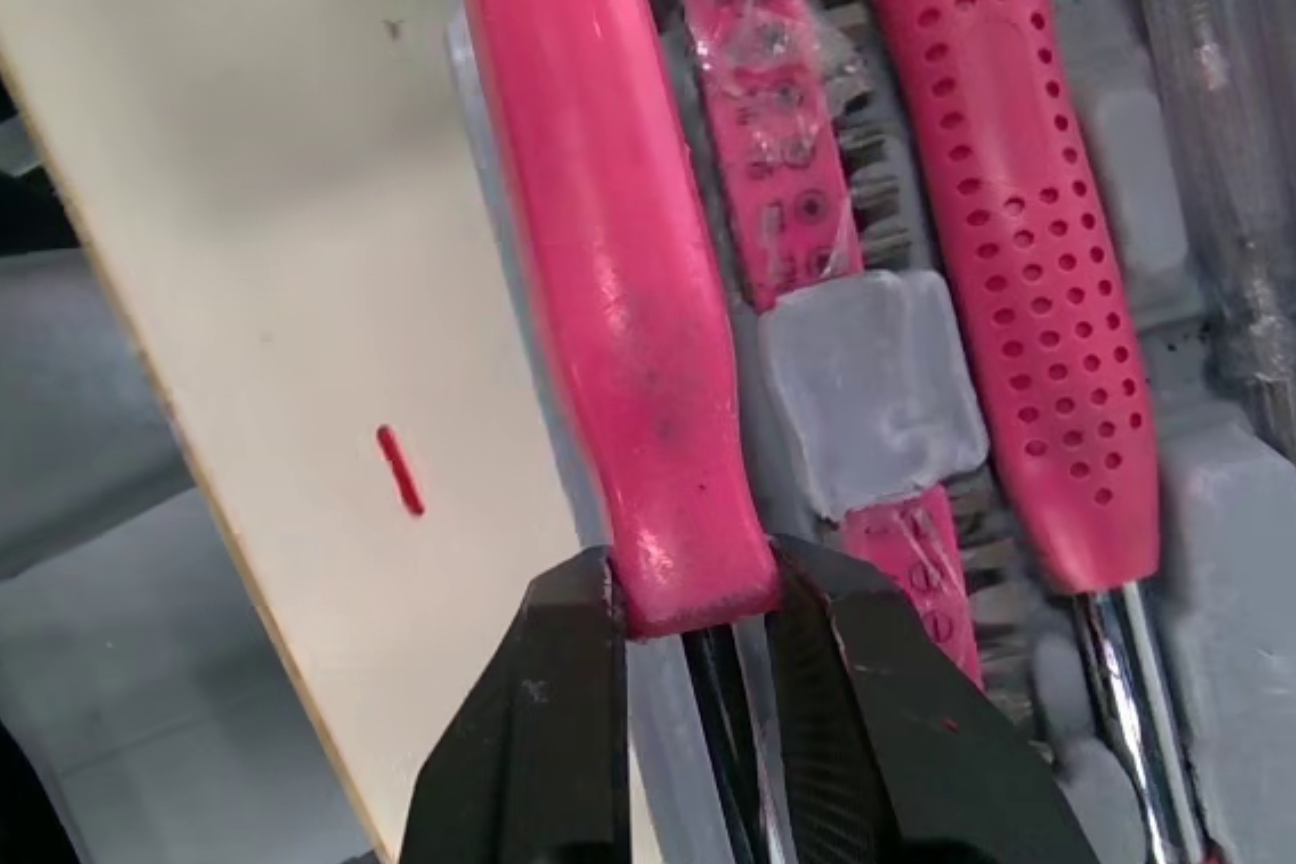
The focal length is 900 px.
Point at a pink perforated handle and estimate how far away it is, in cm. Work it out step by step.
Position in the image: (968, 12)
Edge pixels: (952, 278), (1108, 236)
Apparent size = sqrt((1108 - 952)^2 + (278 - 236)^2) = 162 px
Actual size: about 2.1 cm
Distance from the camera = focal length * actual size / apparent size = 900 * 2.1 / 162 = 11.7 cm
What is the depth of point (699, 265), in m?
0.10
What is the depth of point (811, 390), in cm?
12.3
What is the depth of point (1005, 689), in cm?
13.0
